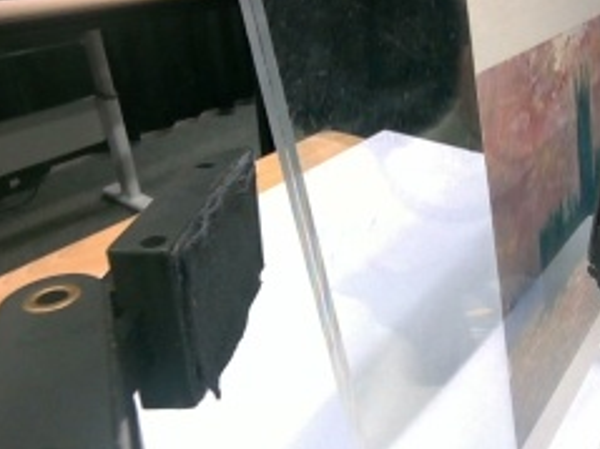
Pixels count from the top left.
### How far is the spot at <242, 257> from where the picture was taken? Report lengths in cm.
The depth is 9.8 centimeters.

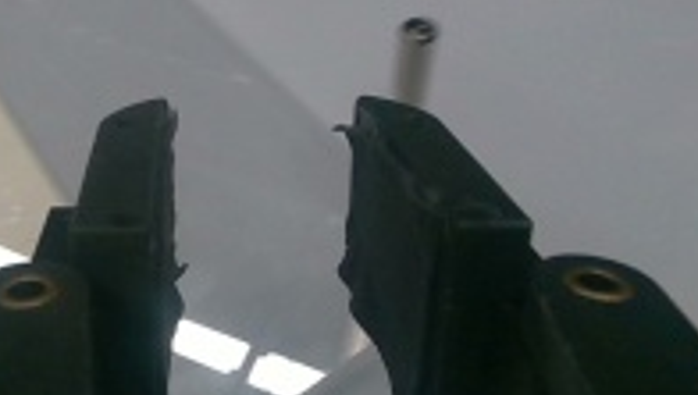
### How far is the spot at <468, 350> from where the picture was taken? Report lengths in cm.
The depth is 8.0 centimeters.

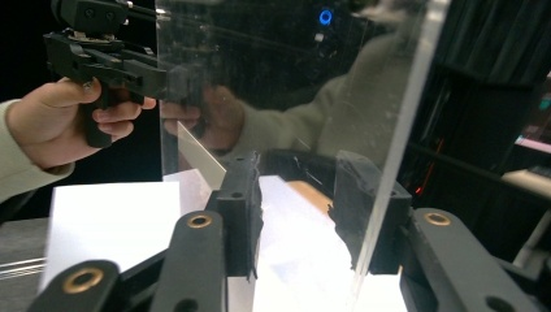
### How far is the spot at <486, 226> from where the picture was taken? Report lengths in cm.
The depth is 153.1 centimeters.

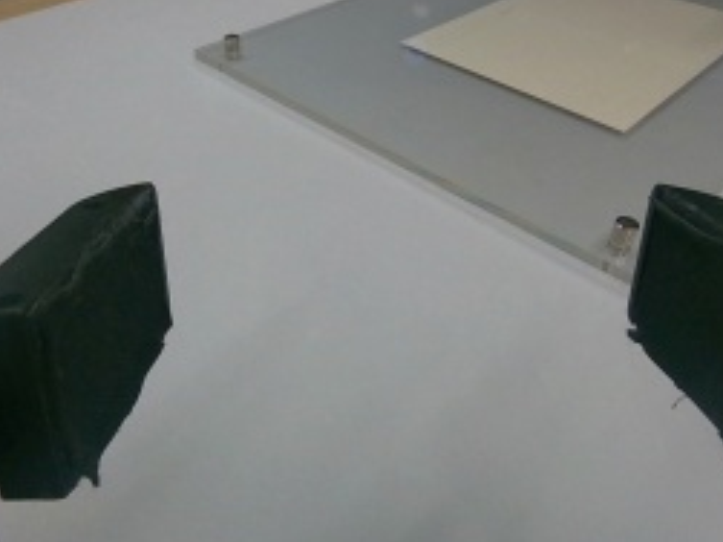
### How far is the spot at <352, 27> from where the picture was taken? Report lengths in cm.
The depth is 36.9 centimeters.

